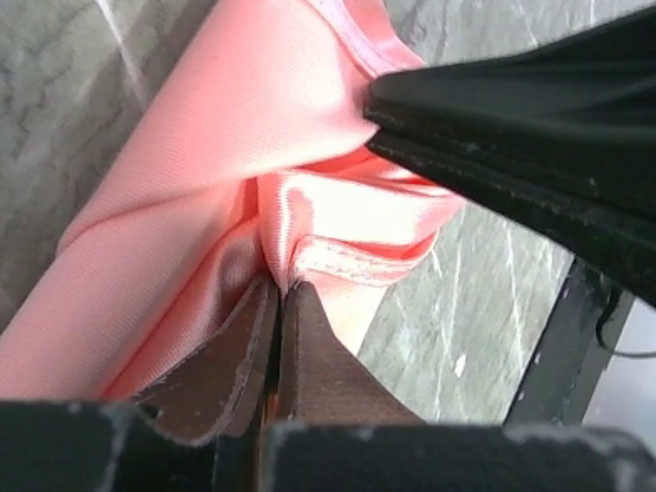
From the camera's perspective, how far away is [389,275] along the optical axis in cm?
16.2

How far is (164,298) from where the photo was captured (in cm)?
12.6

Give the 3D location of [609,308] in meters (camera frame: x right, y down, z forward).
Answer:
(0.167, 0.037, 0.393)

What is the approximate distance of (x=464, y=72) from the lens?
0.394 ft

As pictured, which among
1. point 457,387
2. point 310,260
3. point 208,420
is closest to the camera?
point 208,420

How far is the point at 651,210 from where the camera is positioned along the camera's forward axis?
0.305ft

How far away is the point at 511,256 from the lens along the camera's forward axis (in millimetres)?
277

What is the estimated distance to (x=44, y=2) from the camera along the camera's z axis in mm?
104

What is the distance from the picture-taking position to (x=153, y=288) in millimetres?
122

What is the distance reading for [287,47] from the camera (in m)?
0.120

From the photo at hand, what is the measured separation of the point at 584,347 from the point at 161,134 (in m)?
0.328

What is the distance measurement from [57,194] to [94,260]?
0.014 m

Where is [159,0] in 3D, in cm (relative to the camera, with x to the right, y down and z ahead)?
(-3.2, -4.6, 12.0)

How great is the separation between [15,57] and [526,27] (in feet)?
0.618

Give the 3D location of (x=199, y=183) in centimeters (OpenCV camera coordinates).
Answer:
(-2.3, -1.1, 11.8)

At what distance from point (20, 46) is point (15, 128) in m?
0.013

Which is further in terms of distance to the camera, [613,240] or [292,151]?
[292,151]

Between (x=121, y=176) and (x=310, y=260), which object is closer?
(x=121, y=176)

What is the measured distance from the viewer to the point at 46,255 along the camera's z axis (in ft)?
0.381

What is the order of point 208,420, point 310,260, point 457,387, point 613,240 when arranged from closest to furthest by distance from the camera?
point 208,420
point 613,240
point 310,260
point 457,387

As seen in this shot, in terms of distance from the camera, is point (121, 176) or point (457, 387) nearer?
point (121, 176)

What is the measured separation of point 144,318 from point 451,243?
135 millimetres

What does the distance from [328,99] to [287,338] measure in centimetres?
4.6
